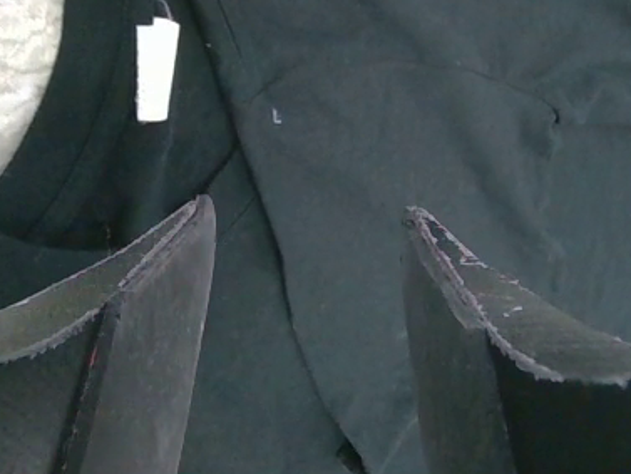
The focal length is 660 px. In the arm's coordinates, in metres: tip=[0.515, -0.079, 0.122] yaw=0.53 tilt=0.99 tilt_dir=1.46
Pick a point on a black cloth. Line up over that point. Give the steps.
Black cloth: pixel (404, 37)
Spot straight below the gripper: (124, 162)
Gap right in the image: about 0.132 m
Gap up in the image: about 0.044 m
Image right, in the arm's axes = (cos(yaw), sin(yaw)) = (cos(0.53), sin(0.53)) = (0.863, 0.506)
Image up, in the arm's axes = (-sin(yaw), cos(yaw)) = (-0.506, 0.863)
Move = gap right * image right + gap up * image up = 0.132 * (0.863, 0.506) + 0.044 * (-0.506, 0.863) = (0.092, 0.105) m
Target = tip + move = (0.515, -0.079) + (0.092, 0.105) = (0.607, 0.026) m
Length of the move = sqrt(0.092^2 + 0.105^2) = 0.140 m
Already lined up (within 0.02 m)? 0.140 >= 0.02, so no
